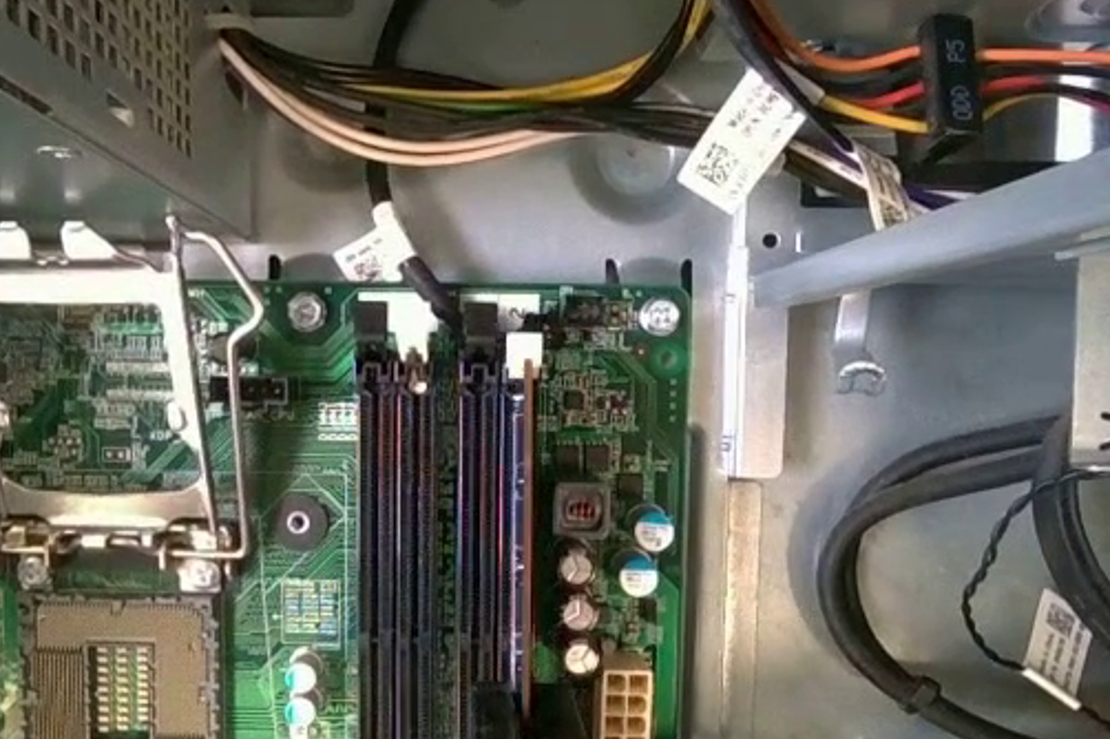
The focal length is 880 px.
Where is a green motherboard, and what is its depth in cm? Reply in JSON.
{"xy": [317, 563], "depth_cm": 18.3}
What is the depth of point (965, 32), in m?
0.153
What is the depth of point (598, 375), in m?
0.180
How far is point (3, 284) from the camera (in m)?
0.156
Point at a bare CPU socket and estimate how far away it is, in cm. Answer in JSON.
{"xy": [107, 673], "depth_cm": 18.4}
